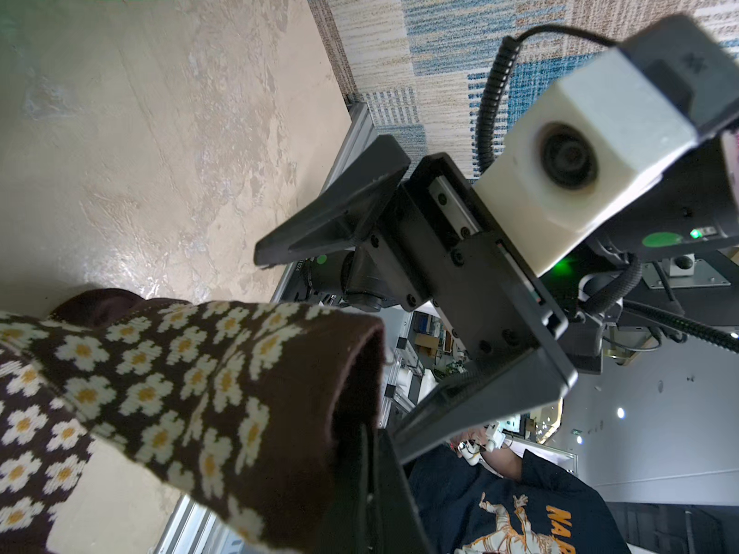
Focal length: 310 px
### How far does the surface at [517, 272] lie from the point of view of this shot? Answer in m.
0.136 m

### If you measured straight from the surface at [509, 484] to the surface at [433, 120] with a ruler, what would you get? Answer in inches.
38.2 in

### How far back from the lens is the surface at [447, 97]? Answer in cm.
50.2 cm

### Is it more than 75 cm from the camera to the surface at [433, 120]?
no

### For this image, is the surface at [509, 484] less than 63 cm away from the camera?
no

